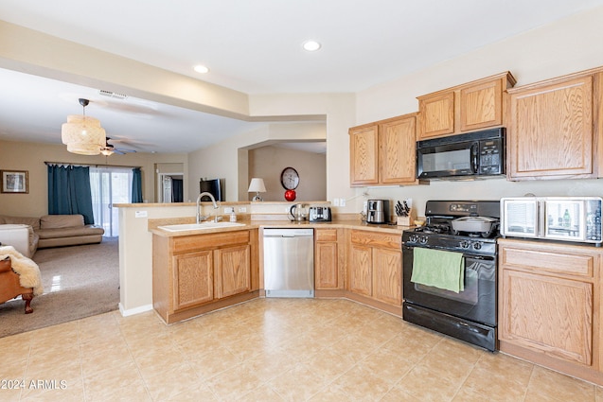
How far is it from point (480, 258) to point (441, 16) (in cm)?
189

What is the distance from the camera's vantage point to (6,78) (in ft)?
10.3

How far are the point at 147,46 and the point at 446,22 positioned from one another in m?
2.56

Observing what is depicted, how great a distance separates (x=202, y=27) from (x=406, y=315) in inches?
121

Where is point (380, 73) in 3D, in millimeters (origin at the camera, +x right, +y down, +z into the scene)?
(884, -1439, 3128)

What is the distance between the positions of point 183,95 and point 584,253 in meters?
3.69

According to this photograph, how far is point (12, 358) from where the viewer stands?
2.09 meters

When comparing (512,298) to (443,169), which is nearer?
(512,298)

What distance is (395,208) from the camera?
3.22 metres

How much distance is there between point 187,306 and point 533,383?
108 inches

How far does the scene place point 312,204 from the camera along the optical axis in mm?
3701

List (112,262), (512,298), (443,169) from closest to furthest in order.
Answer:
(512,298)
(443,169)
(112,262)

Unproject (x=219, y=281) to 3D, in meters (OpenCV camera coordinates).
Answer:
(-0.86, 0.84, 2.91)

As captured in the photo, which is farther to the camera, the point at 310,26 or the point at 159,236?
the point at 159,236

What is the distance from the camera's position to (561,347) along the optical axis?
6.01 ft

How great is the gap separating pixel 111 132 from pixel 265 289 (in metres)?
4.97

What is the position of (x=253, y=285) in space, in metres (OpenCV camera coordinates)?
(-0.56, 0.98, 3.22)

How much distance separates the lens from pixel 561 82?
6.51 feet

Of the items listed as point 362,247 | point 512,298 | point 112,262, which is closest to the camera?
point 512,298

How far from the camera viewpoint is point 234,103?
139 inches

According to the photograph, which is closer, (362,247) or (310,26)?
(310,26)

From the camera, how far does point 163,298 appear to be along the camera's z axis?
2.73 meters

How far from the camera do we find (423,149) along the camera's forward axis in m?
2.71
